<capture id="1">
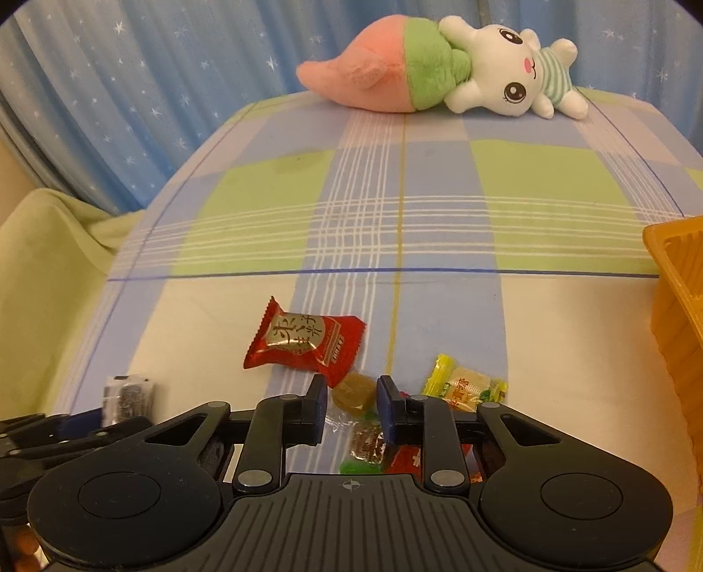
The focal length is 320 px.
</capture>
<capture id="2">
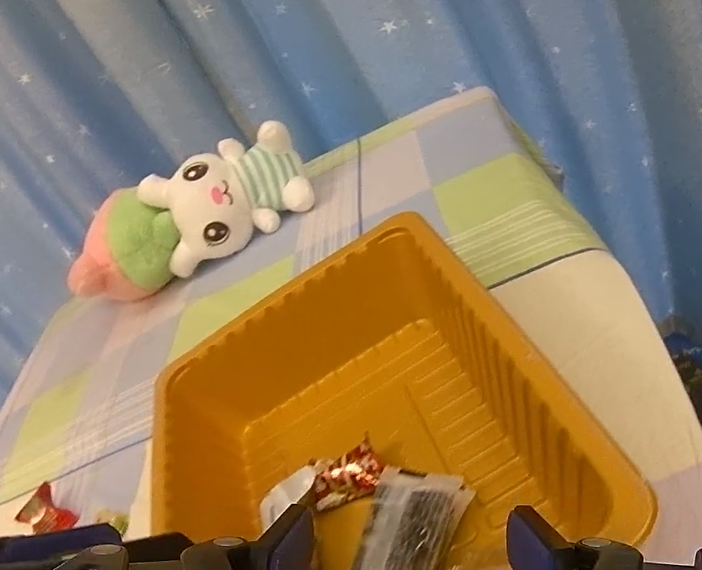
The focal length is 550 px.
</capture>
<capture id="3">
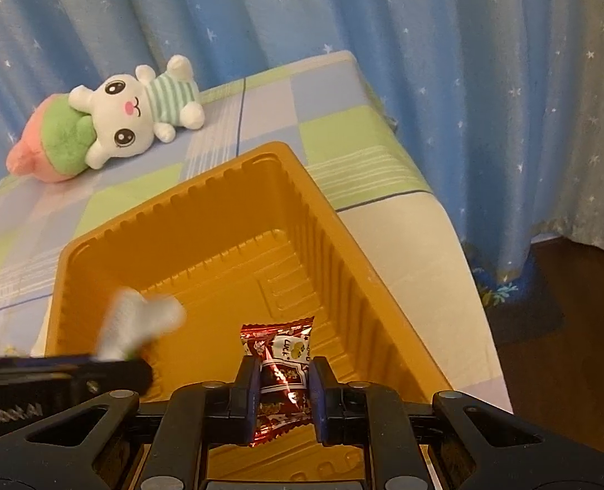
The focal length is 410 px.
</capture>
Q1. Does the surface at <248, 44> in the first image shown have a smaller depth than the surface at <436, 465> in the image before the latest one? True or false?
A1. False

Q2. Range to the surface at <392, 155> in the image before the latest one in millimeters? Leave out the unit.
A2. 621

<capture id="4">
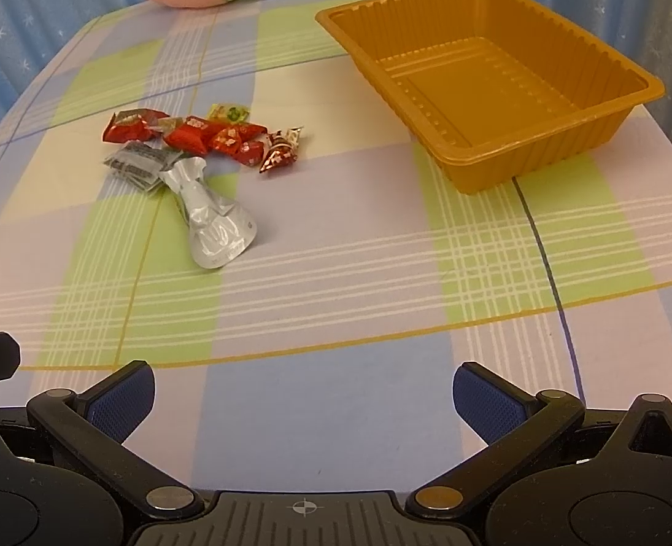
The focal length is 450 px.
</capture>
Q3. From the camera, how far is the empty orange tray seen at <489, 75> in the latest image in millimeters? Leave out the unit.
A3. 409

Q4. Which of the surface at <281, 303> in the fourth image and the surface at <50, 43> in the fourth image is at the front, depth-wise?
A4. surface at <281, 303> in the fourth image

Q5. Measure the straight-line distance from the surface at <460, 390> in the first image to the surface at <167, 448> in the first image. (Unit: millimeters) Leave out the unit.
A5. 143

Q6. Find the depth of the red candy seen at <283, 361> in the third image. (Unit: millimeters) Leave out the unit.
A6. 141

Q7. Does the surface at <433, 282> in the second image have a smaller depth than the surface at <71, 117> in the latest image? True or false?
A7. True

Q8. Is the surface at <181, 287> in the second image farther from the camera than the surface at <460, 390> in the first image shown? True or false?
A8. True

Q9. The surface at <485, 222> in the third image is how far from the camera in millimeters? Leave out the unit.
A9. 981

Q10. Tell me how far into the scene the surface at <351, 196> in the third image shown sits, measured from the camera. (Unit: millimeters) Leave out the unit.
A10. 353

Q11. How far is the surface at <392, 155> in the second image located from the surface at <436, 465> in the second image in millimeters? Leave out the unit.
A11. 415

